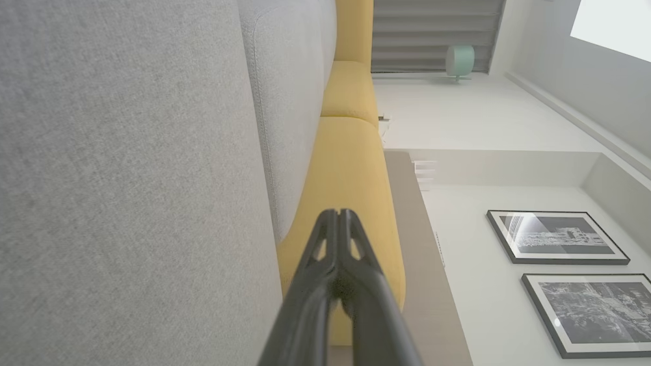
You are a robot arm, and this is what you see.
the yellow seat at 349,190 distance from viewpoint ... 1.12m
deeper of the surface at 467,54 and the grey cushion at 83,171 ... The surface at 467,54
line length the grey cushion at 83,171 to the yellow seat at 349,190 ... 0.99m
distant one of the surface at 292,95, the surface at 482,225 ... The surface at 482,225
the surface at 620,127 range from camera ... 2.10m
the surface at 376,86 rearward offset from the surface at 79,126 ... 3.12m
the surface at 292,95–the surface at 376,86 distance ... 2.71m
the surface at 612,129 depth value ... 2.17m
